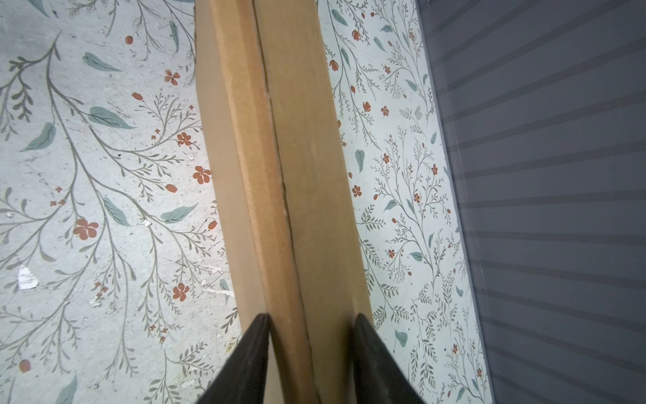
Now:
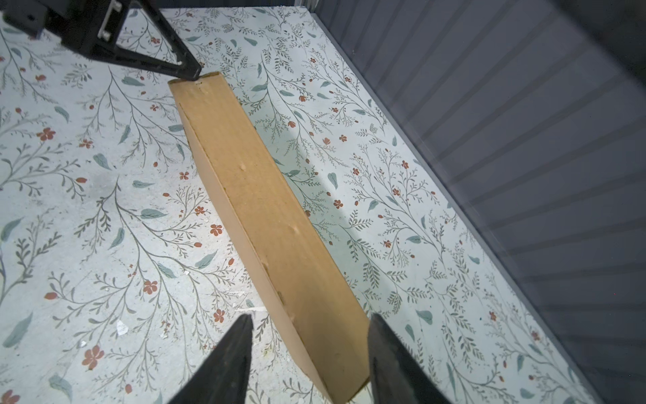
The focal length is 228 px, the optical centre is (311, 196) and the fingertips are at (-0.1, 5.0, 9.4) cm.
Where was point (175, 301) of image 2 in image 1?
[122, 259]
